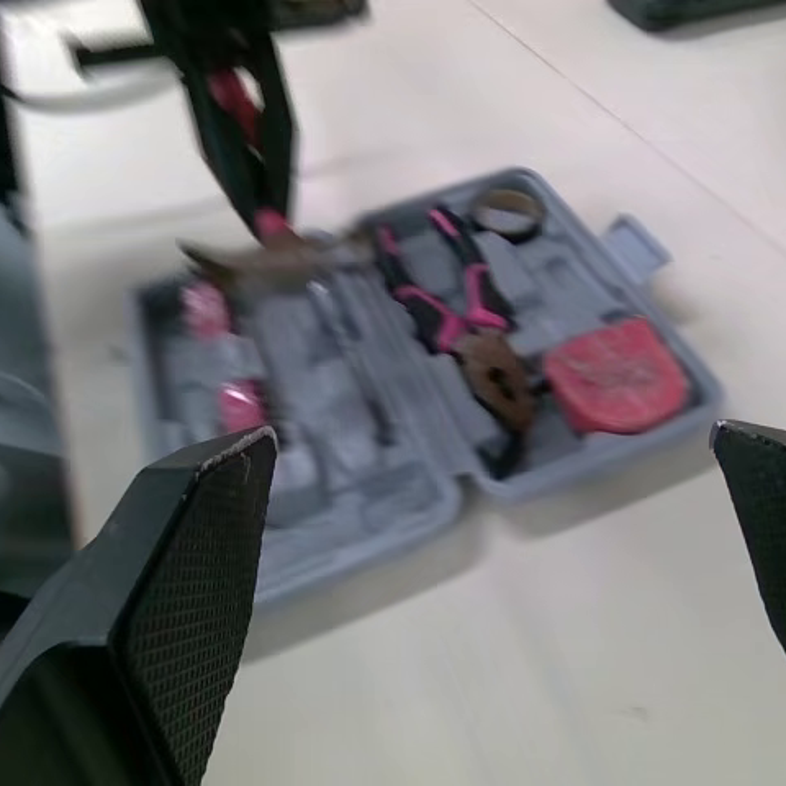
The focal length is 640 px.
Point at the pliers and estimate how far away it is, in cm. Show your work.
Position in the image: (472, 336)
Edges: (435, 353), (513, 309)
Apparent size = √((513 - 435)² + (353 - 309)²) = 90 px
True size ≈ 4.7 cm
Depth = focal length · true size / apparent size = 640 · 4.7 / 90 = 33.4 cm
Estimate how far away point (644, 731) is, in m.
0.22
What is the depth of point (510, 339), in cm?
31.8
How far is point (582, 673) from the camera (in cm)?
23.7
